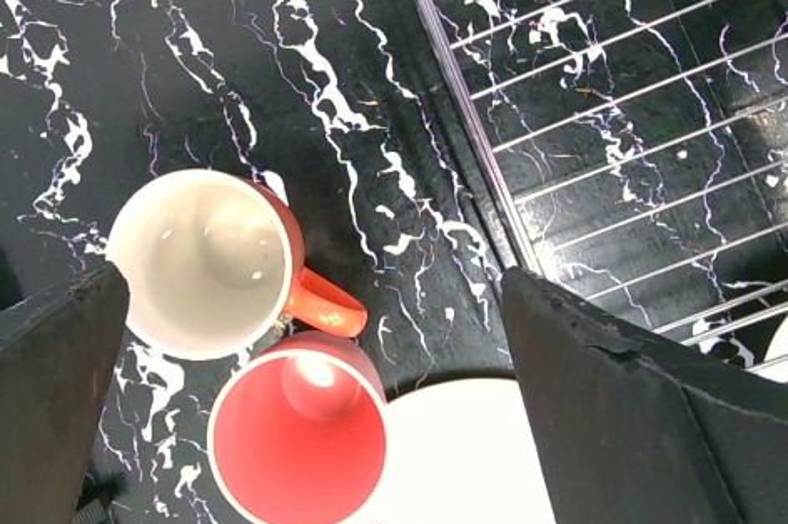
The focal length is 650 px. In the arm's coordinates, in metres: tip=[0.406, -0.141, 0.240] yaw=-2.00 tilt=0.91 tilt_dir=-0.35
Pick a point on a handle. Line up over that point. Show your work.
Handle: pixel (318, 301)
Going straight down, the gripper lands at: (358, 242)
Gap right in the image ~ -0.013 m
Gap up in the image ~ -0.024 m
Image right, in the arm's axes = (cos(yaw), sin(yaw)) = (cos(-2.00), sin(-2.00)) = (-0.416, -0.909)
Image up, in the arm's axes = (-sin(yaw), cos(yaw)) = (0.909, -0.416)
Move = gap right * image right + gap up * image up = -0.013 * (-0.416, -0.909) + (-0.024) * (0.909, -0.416) = (-0.016, 0.022) m
Goal = tip + move = (0.406, -0.141) + (-0.016, 0.022) = (0.390, -0.119) m
Length of the move = sqrt((-0.016)**2 + 0.022**2) = 0.027 m
Lined up before the move (within 0.02 m)? 0.027 >= 0.02, so no
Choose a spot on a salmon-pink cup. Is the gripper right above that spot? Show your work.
Salmon-pink cup: pixel (296, 423)
Going straight down, the gripper lands at: (358, 242)
Gap right in the image ~ -0.032 m
Gap up in the image ~ -0.100 m
Image right, in the arm's axes = (cos(yaw), sin(yaw)) = (cos(-2.00), sin(-2.00)) = (-0.416, -0.909)
Image up, in the arm's axes = (-sin(yaw), cos(yaw)) = (0.909, -0.416)
Move = gap right * image right + gap up * image up = -0.032 * (-0.416, -0.909) + (-0.100) * (0.909, -0.416) = (-0.078, 0.071) m
Goal = tip + move = (0.406, -0.141) + (-0.078, 0.071) = (0.328, -0.070) m
Length of the move = sqrt((-0.078)**2 + 0.071**2) = 0.105 m
Lined up (within 0.02 m)? 0.105 >= 0.02, so no
